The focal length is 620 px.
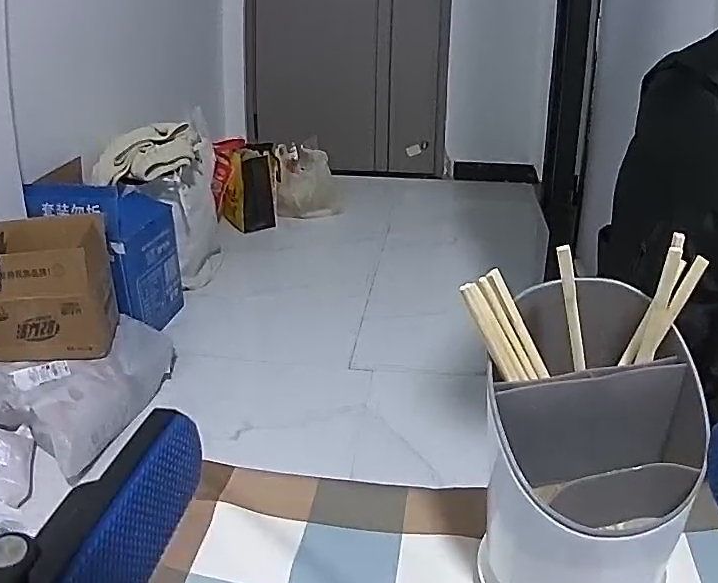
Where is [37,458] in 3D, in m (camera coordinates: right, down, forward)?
(-0.592, 0.306, 0.986)

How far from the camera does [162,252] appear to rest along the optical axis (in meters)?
1.378

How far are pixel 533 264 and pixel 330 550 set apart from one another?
1.491 meters

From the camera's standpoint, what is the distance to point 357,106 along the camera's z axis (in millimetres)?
2471

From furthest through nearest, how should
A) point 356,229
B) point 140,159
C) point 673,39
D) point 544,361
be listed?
1. point 356,229
2. point 140,159
3. point 673,39
4. point 544,361

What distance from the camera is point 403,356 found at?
1.323 m

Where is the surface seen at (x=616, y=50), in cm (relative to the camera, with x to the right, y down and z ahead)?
(54.6, -52.0, 117.3)

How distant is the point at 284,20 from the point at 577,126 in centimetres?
176.2

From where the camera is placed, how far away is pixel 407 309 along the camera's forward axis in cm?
151.8

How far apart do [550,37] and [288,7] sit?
1.069 metres

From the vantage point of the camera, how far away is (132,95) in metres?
1.688

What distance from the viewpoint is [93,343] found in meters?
1.064

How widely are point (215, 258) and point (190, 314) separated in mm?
331

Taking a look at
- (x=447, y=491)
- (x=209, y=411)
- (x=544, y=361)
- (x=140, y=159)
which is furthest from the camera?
(x=140, y=159)

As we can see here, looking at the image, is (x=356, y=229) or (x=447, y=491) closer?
(x=447, y=491)

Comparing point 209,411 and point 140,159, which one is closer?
point 209,411

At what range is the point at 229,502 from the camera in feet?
1.314

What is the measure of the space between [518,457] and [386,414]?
870 millimetres

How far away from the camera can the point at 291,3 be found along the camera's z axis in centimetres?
231.2

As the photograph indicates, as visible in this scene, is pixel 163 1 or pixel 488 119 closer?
pixel 163 1

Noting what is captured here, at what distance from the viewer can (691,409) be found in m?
0.278

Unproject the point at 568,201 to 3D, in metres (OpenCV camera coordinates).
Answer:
(0.364, -0.156, 1.025)

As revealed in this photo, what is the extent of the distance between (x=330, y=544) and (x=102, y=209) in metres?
1.039
